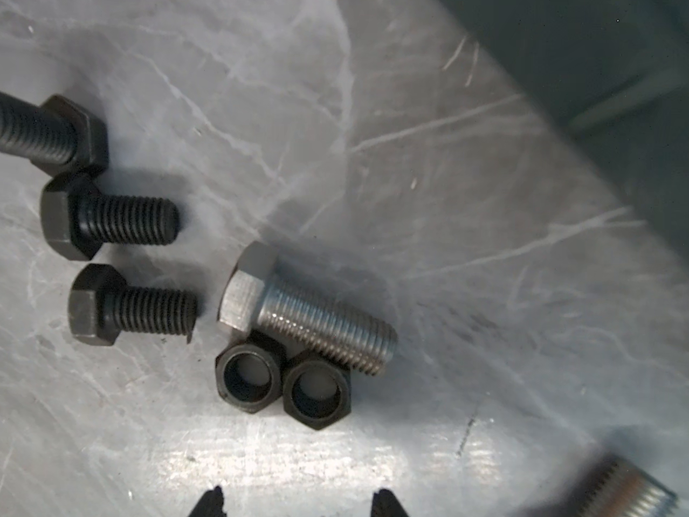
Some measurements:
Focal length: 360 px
Vertical direction in the photo, the silver screw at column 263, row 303 to the hex nut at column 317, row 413: down.
Horizontally in the image, the black hex bolt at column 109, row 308 is, relative to the hex nut, to the left.
Horizontally in the image, the black hex bolt is, relative to the silver screw, to the left.
Toward the hex nut, the black hex bolt must move in the image in this vertical direction: down.
